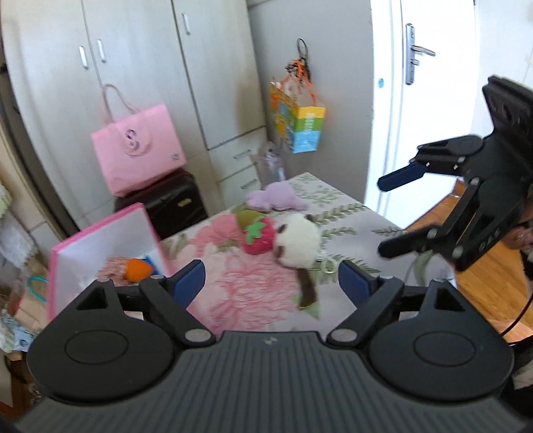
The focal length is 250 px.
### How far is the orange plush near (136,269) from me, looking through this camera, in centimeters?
That's 34.5 centimeters.

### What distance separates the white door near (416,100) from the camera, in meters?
That's 0.737 meters.

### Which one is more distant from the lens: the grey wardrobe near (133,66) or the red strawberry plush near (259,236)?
It's the grey wardrobe.

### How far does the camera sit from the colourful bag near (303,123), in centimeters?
It's roughly 84.0 centimeters from the lens.

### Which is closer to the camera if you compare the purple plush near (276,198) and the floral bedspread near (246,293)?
The floral bedspread, I think.

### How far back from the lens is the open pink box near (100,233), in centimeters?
36.3 centimeters from the camera.

